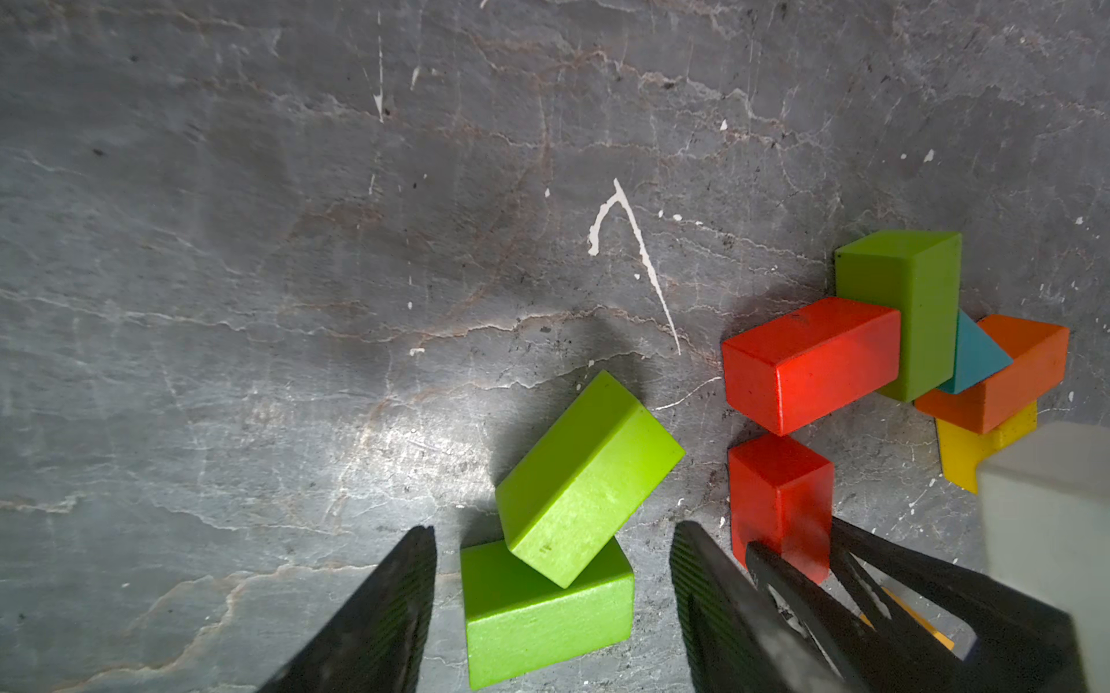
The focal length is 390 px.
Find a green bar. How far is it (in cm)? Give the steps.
Location: (533, 624)
Opposite edges: (465, 617), (633, 603)
Apparent span = √((633 - 465)² + (617 - 603)²) = 169 px
Physical span ≈ 6.0 cm
Depth = focal length · physical span / apparent span = 390 · 6.0 / 169 = 13.8 cm
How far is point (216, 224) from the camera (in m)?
0.105
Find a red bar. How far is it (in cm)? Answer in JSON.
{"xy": [803, 364], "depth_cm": 14.0}
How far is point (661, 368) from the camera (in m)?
0.158
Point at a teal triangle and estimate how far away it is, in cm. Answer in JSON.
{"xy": [980, 357], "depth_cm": 17.0}
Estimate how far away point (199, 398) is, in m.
0.113
